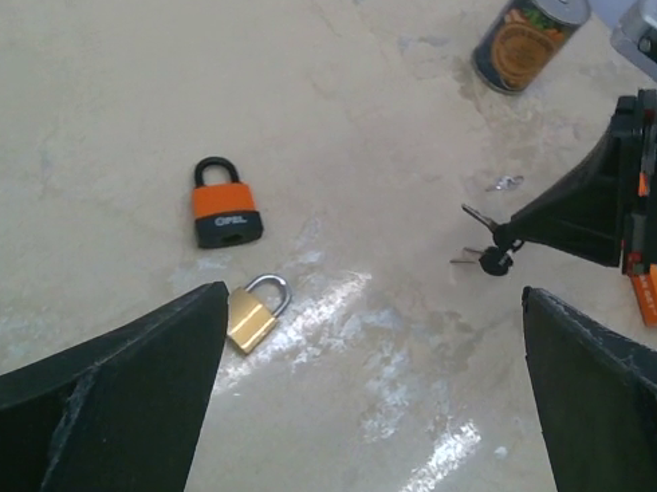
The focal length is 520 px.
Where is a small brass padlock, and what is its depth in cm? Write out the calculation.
Location: (251, 321)
Edges: (237, 289), (274, 326)
Apparent span = sqrt((274 - 237)**2 + (326 - 289)**2) = 52 px
True span ~ 3.6 cm
Depth = focal length * true span / apparent span = 520 * 3.6 / 52 = 36.0 cm
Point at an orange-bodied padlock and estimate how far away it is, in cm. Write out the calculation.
Location: (227, 217)
Edges: (193, 205), (252, 197)
Apparent span = sqrt((252 - 193)**2 + (205 - 197)**2) = 60 px
True span ~ 4.0 cm
Depth = focal length * true span / apparent span = 520 * 4.0 / 60 = 34.7 cm
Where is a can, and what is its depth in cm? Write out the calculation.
Location: (546, 10)
Edges: (503, 9), (553, 54)
Apparent span = sqrt((553 - 503)**2 + (54 - 9)**2) = 67 px
True span ~ 6.6 cm
Depth = focal length * true span / apparent span = 520 * 6.6 / 67 = 51.2 cm
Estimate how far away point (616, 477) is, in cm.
8.5
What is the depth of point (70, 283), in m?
0.332
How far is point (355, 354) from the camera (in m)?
0.380
